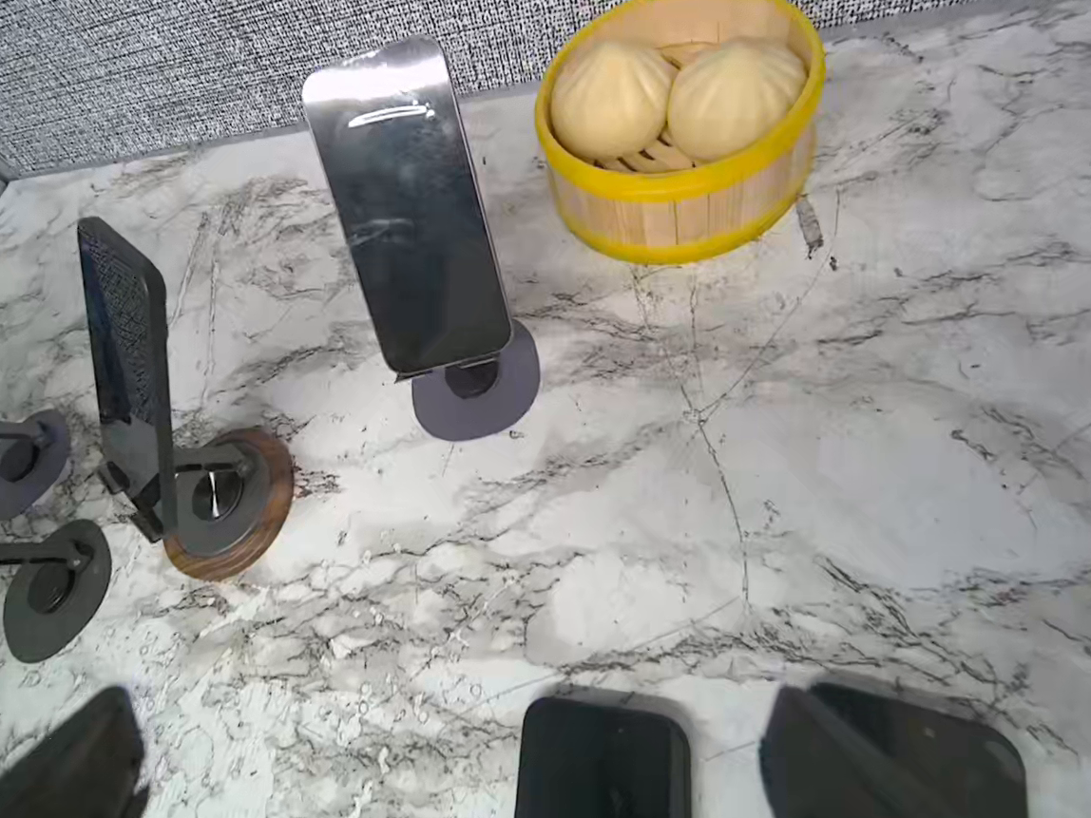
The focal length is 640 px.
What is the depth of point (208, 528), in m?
0.403
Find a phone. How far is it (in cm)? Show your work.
Pixel: (383, 117)
Opposite edges: (342, 225), (478, 191)
Apparent size = sqrt((478 - 342)^2 + (225 - 191)^2) = 140 px
Actual size ≈ 7.0 cm
Distance = focal length * actual size / apparent size = 640 * 7.0 / 140 = 32.0 cm
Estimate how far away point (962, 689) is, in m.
0.255
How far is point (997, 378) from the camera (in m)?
0.306
